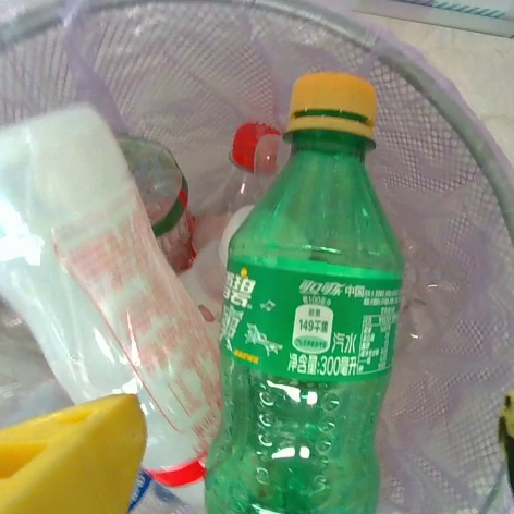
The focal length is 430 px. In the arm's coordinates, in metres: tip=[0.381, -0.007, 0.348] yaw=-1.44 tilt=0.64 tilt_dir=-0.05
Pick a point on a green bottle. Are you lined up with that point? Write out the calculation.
Green bottle: pixel (314, 318)
Going straight down, the gripper lands at: (306, 393)
Gap right in the image: about 0.002 m
Gap up in the image: about 0.021 m
Image right, in the arm's axes = (cos(yaw), sin(yaw)) = (cos(-1.44), sin(-1.44)) = (0.130, -0.991)
Image up, in the arm's axes = (-sin(yaw), cos(yaw)) = (0.991, 0.130)
Move = gap right * image right + gap up * image up = 0.002 * (0.130, -0.991) + 0.021 * (0.991, 0.130) = (0.021, 0.001) m
Goal = tip + move = (0.381, -0.007) + (0.021, 0.001) = (0.402, -0.006) m
Length of the move = sqrt(0.021^2 + 0.001^2) = 0.021 m
Lined up (within 0.02 m)? 0.021 >= 0.02, so no
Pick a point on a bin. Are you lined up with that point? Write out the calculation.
Bin: pixel (482, 242)
Going straight down, the gripper lands at: (306, 393)
Gap right in the image: about 0.076 m
Gap up in the image: about 0.053 m
Image right, in the arm's axes = (cos(yaw), sin(yaw)) = (cos(-1.44), sin(-1.44)) = (0.130, -0.991)
Image up, in the arm's axes = (-sin(yaw), cos(yaw)) = (0.991, 0.130)
Move = gap right * image right + gap up * image up = 0.076 * (0.130, -0.991) + 0.053 * (0.991, 0.130) = (0.062, -0.068) m
Goal = tip + move = (0.381, -0.007) + (0.062, -0.068) = (0.443, -0.075) m
Length of the move = sqrt(0.062^2 + (-0.068)^2) = 0.092 m
Lined up (within 0.02 m)? 0.092 >= 0.02, so no
